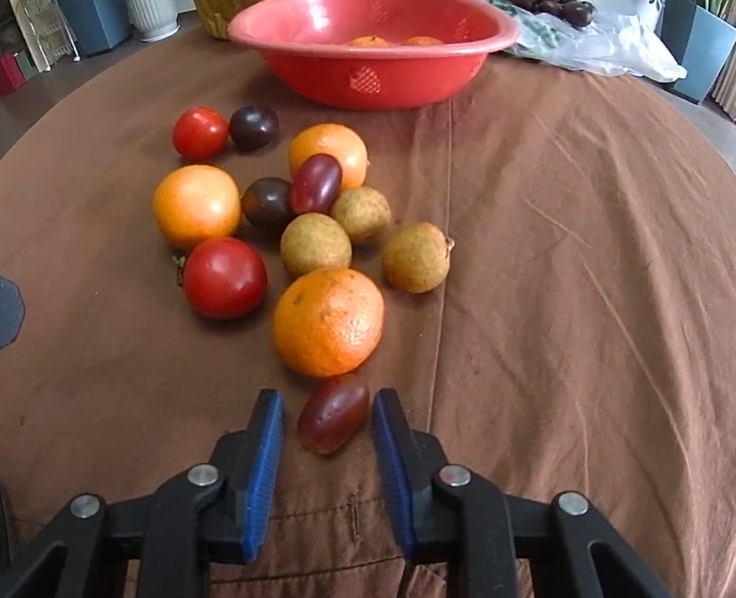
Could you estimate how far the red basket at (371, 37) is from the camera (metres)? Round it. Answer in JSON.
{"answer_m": 0.23}

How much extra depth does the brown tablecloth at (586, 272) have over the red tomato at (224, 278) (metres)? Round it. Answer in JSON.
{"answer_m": 0.03}

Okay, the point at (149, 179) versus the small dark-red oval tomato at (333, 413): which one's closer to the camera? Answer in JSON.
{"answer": "small dark-red oval tomato at (333, 413)"}

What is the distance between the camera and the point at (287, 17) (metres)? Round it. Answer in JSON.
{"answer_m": 0.26}

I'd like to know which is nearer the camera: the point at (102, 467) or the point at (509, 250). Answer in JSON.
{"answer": "point at (102, 467)"}

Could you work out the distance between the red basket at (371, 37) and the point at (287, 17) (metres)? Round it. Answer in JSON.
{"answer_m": 0.08}

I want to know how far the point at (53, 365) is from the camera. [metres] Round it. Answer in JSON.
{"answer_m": 0.13}

